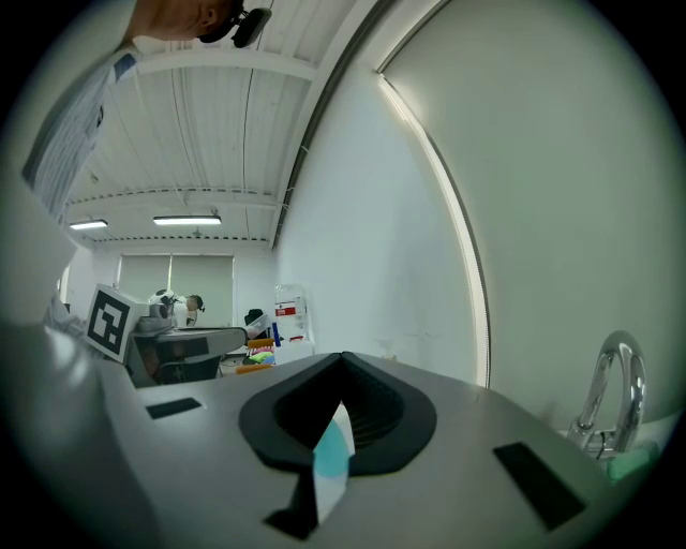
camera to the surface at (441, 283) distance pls It's about 13.5 in away.
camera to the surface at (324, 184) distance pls It's about 40.3 in away.
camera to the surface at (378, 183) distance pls It's about 21.2 in away.
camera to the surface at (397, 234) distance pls It's about 18.4 in away.
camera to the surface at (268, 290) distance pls It's about 150.1 in away.
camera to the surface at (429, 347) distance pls It's about 14.1 in away.
